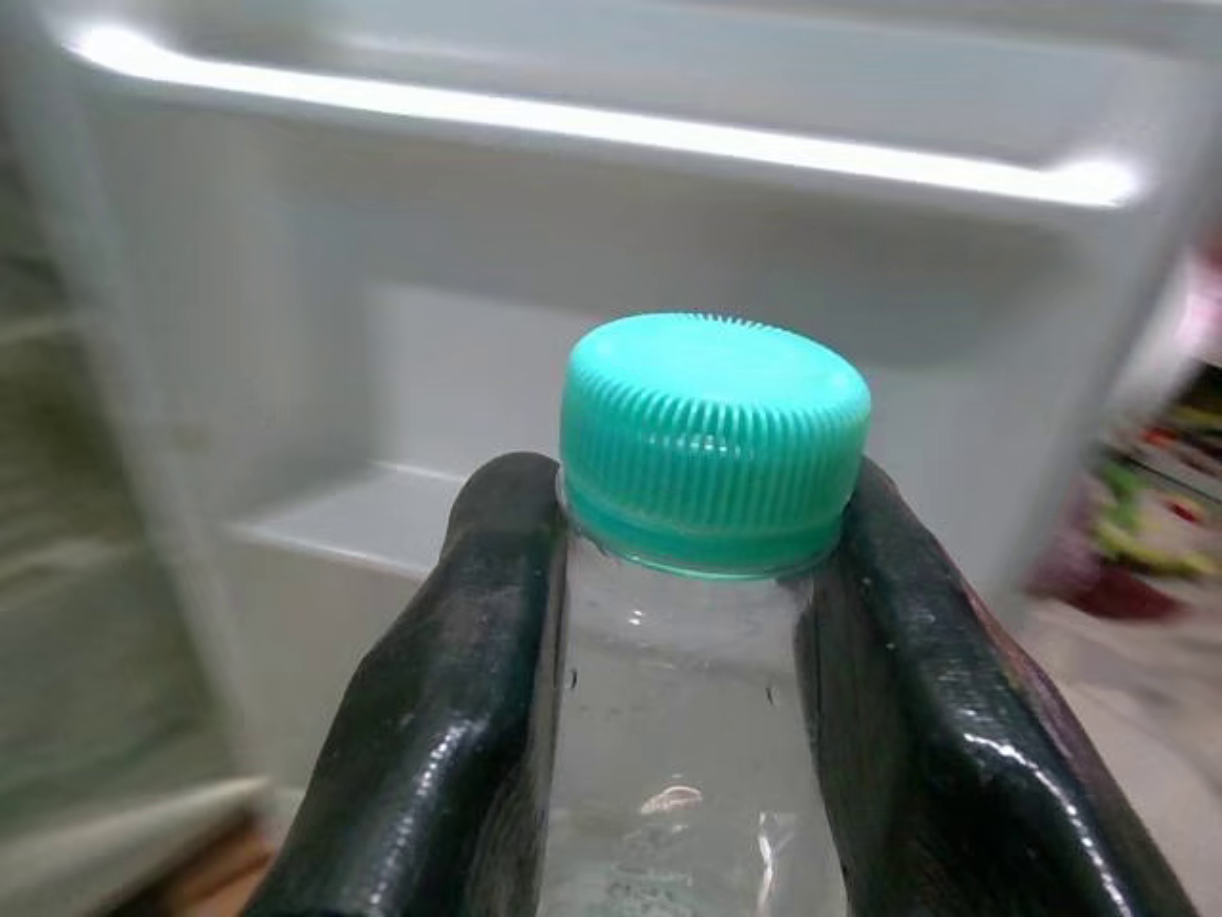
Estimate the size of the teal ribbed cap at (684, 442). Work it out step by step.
Physical size: about 2.9 cm
Endpoints: (561, 422), (858, 471)
Apparent size = sqrt((858 - 561)^2 + (471 - 422)^2) = 301 px
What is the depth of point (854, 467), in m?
0.076
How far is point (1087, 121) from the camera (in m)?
0.196
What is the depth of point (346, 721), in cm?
5.9
